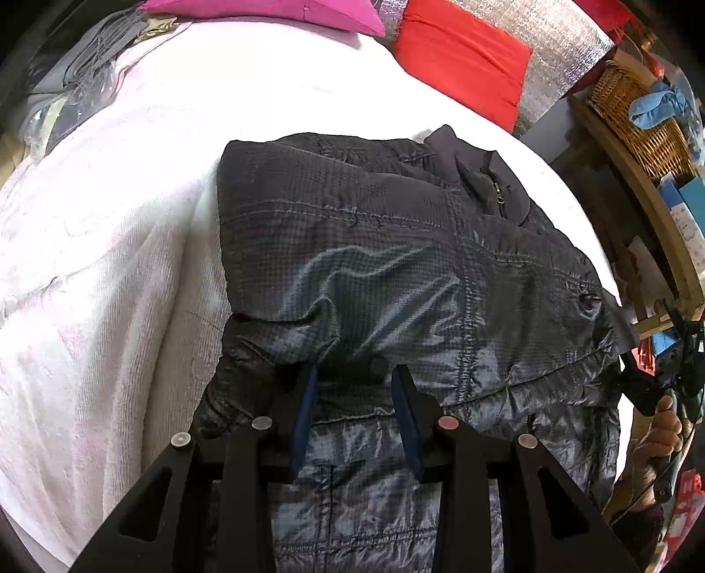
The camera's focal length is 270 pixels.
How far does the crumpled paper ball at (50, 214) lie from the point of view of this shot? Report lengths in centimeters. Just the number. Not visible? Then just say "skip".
skip

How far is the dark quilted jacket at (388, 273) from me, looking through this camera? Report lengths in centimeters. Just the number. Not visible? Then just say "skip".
13.0

